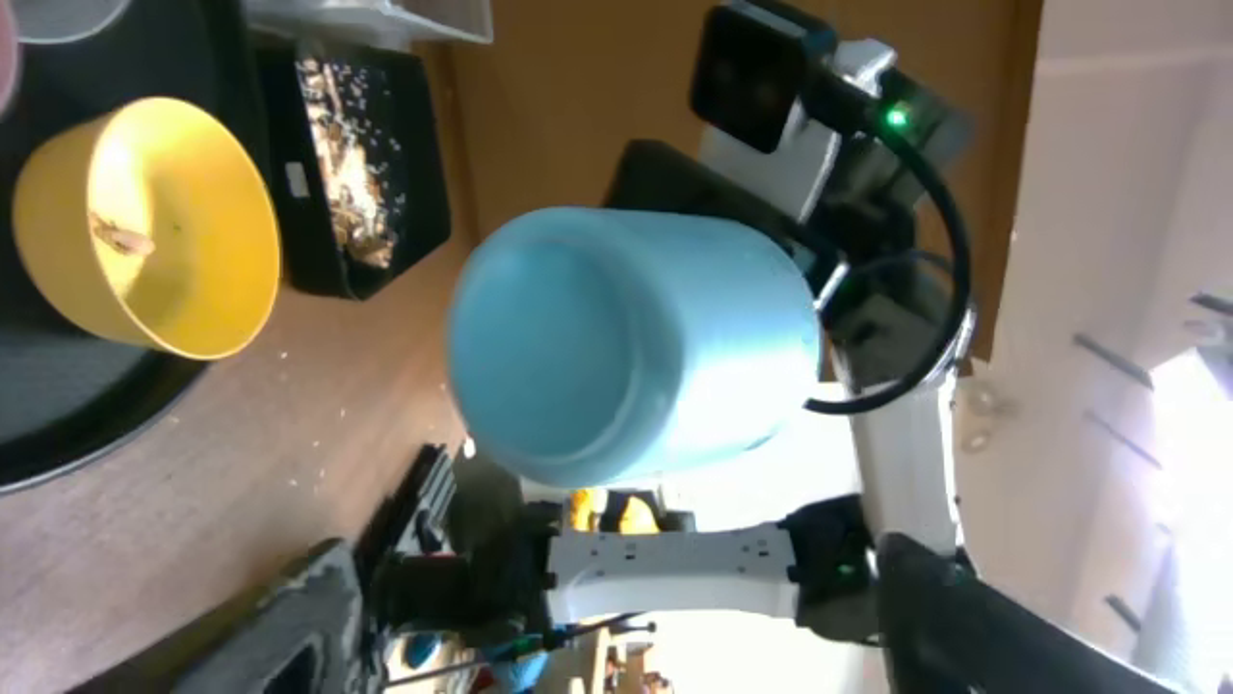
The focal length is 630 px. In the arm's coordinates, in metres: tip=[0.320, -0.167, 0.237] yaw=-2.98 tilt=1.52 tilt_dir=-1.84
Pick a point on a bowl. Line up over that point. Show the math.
Bowl: pixel (143, 211)
Spot straight below the gripper: left of the picture
Gap right in the picture ≈ 0.076 m
Gap up in the picture ≈ 0.218 m
Picture right, in the arm's axes = (cos(yaw), sin(yaw)) = (cos(-2.98), sin(-2.98)) = (-0.987, -0.161)
Picture up, in the arm's axes = (-sin(yaw), cos(yaw)) = (0.161, -0.987)
Move = gap right × picture right + gap up × picture up = 0.076 × (-0.987, -0.161) + 0.218 × (0.161, -0.987) = (-0.040, -0.227) m
Target = tip + move = (0.320, -0.167) + (-0.040, -0.227) = (0.280, -0.394) m
Distance to move = √((-0.040)² + (-0.227)²) = 0.230 m
Lined up to begin with (within 0.02 m)? 0.230 ≥ 0.02, so no
